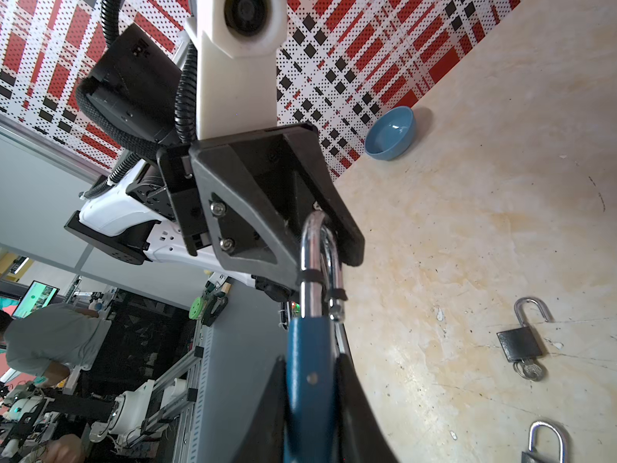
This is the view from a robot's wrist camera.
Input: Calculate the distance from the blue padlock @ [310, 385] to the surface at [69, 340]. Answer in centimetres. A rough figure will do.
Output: Estimated: 269 cm.
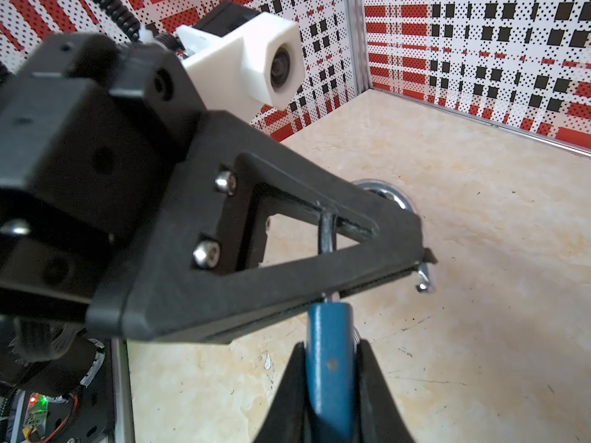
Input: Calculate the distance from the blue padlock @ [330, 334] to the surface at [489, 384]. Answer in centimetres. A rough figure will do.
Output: Estimated: 27 cm.
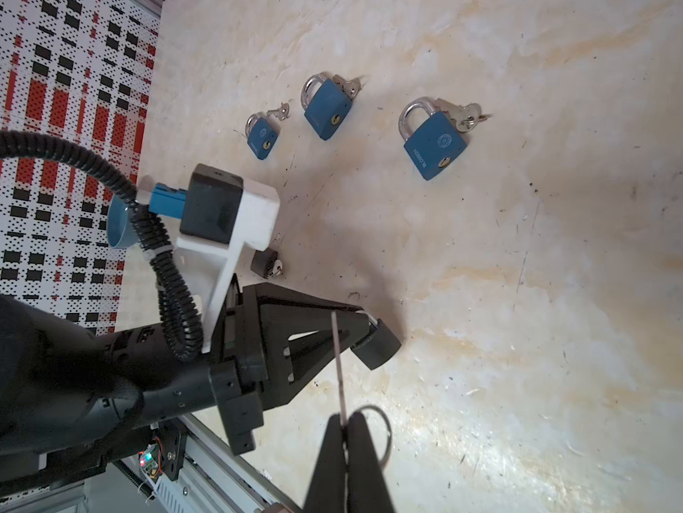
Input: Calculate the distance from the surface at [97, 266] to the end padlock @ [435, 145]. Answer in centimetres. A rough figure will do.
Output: Estimated: 76 cm.
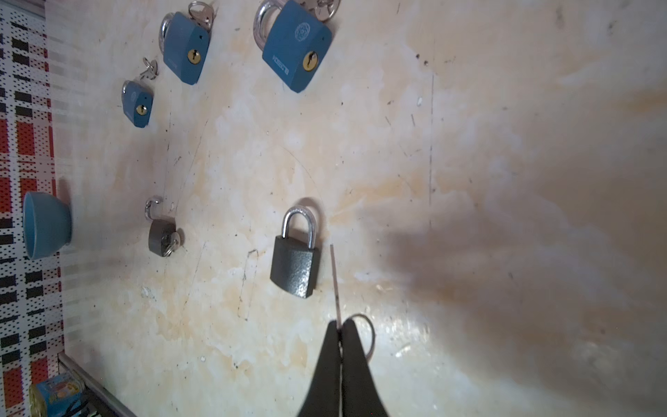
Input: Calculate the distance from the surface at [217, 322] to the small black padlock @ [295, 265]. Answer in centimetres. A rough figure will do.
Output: Estimated: 12 cm.
